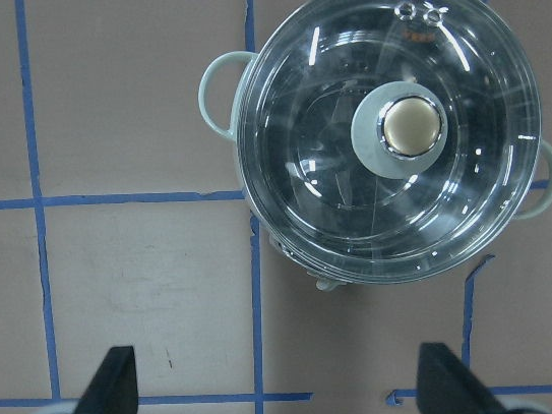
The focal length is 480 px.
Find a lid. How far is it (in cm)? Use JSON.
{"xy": [388, 134], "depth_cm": 31.6}
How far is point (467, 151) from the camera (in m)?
0.409
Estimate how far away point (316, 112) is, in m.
0.418
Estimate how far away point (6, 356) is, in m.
0.556
